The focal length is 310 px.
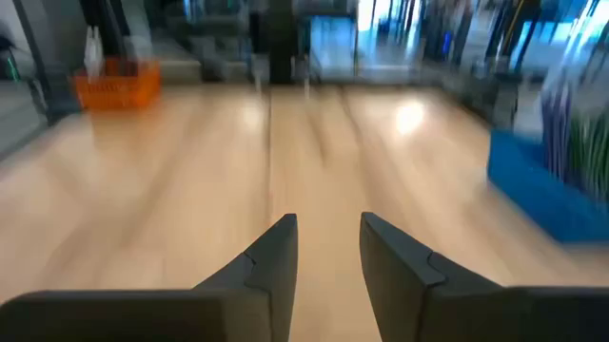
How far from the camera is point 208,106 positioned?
22.35 inches

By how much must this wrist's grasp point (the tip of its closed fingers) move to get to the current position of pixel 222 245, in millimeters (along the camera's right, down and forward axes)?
(-84, 48, 172)

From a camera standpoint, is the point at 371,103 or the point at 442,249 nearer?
the point at 442,249

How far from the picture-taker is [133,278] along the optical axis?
0.247 metres

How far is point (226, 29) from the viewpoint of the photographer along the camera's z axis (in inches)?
43.76

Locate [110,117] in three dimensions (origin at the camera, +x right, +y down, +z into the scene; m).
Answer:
(-0.321, -0.093, 0.514)

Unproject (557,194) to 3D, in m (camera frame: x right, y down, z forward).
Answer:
(0.246, 0.021, 0.294)

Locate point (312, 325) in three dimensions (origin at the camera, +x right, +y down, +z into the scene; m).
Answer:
(0.007, 0.110, 0.220)

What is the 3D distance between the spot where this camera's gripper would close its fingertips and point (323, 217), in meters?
0.212

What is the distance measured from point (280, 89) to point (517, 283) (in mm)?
540

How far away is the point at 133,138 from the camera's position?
1.479ft

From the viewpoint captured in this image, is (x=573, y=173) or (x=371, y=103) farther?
(x=371, y=103)

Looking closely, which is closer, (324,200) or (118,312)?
(118,312)

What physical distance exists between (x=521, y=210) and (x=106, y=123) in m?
0.594

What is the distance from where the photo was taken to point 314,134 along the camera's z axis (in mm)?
486

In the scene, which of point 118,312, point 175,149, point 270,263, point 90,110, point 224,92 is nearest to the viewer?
point 118,312

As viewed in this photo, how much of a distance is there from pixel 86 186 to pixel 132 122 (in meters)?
0.182

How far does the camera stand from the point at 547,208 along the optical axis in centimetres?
30.8

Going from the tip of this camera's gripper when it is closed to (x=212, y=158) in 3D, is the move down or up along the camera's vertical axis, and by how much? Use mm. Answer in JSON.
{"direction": "up", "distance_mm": 38}

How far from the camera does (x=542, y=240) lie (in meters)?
0.304

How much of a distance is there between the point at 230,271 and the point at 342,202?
0.283m

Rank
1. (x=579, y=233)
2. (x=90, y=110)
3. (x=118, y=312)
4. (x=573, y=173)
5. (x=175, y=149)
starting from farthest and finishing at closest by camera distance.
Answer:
(x=90, y=110), (x=175, y=149), (x=573, y=173), (x=579, y=233), (x=118, y=312)

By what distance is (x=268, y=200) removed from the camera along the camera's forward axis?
33.9 cm

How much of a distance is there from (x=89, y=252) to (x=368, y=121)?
0.437 meters

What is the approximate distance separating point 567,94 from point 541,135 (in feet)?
0.185

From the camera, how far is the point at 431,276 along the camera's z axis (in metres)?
0.063

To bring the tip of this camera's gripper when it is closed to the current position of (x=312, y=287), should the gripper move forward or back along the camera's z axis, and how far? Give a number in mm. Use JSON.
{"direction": "forward", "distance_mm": 138}
